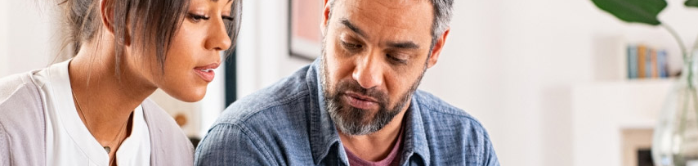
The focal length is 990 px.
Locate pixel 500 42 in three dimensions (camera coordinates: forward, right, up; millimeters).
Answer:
(6051, 924, 249)

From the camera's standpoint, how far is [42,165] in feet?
3.79

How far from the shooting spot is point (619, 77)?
19.0 feet

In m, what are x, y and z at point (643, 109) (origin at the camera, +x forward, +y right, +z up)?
(5.62, 1.67, -0.15)

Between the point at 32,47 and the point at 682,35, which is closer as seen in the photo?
the point at 32,47

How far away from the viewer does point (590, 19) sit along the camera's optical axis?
232 inches

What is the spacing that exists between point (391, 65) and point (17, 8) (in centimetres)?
175

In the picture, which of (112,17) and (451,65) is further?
(451,65)

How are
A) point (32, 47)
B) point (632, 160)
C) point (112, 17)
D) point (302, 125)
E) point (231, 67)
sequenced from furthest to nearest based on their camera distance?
1. point (632, 160)
2. point (231, 67)
3. point (32, 47)
4. point (302, 125)
5. point (112, 17)

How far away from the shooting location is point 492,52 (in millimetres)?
6069

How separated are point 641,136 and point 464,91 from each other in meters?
1.07

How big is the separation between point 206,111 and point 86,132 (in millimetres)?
3255

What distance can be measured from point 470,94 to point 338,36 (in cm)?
472

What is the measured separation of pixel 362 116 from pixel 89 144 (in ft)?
1.34

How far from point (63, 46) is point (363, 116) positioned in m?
0.43

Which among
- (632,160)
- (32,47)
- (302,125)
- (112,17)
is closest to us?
(112,17)

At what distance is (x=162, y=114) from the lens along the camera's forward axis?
1.47 metres

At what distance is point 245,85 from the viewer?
4641mm

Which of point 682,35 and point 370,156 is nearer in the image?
point 370,156

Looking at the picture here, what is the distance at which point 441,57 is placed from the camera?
606 cm

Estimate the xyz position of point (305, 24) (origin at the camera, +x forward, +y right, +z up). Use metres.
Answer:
(4.93, -0.22, 0.29)

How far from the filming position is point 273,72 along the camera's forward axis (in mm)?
4647

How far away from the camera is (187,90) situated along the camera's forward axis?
1210 millimetres
